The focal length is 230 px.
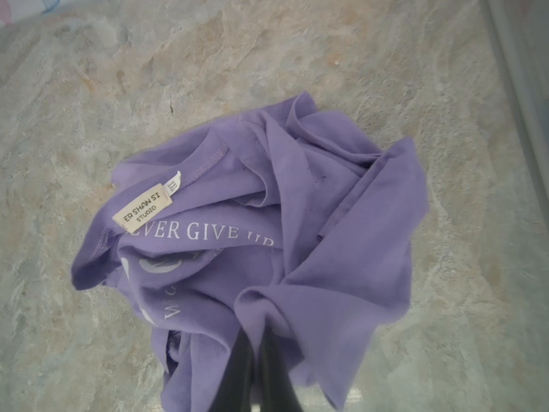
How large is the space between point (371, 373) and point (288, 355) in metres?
0.155

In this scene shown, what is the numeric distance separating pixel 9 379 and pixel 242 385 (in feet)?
1.173

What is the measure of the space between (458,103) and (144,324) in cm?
35.4

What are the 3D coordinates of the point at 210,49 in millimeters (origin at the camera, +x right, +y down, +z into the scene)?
(-71, -161, 247)

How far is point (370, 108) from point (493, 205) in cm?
12.6

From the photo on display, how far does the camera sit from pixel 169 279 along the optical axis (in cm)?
14.9

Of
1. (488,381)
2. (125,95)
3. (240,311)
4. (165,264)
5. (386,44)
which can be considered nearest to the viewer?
(240,311)

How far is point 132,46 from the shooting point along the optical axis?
257 mm

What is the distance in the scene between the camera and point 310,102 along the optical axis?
217 mm

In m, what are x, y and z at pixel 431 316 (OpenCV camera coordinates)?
(0.129, 0.086, 0.204)

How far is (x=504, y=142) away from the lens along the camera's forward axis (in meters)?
0.213

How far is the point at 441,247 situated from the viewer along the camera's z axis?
0.684 ft

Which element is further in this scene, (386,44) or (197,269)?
(386,44)

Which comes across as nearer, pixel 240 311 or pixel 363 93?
pixel 240 311

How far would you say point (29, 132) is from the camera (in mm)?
259

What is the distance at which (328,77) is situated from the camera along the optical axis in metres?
0.232

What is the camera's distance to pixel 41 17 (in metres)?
0.282

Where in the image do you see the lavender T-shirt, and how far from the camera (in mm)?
(299,220), 152 mm
